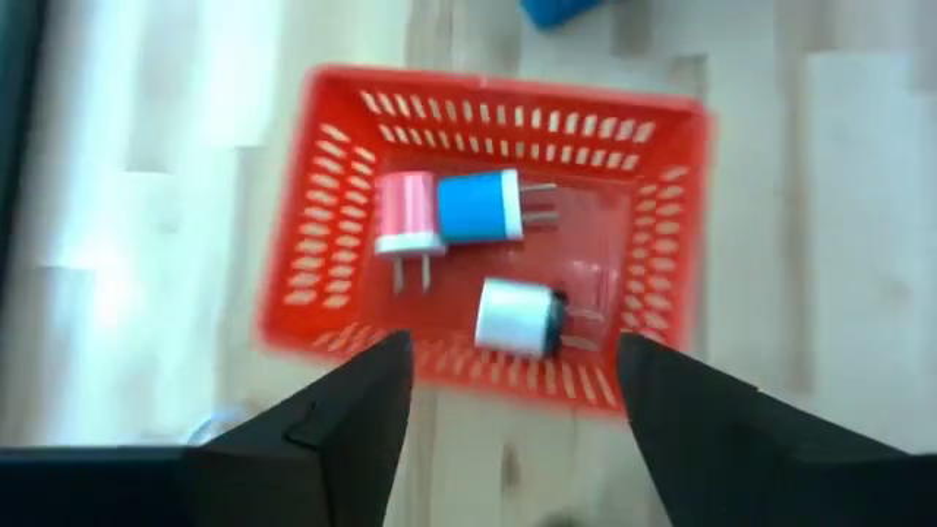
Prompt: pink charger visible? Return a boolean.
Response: True

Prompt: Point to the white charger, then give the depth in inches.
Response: (516, 316), 7.5 inches

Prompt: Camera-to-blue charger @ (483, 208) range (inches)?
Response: 7.8 inches.

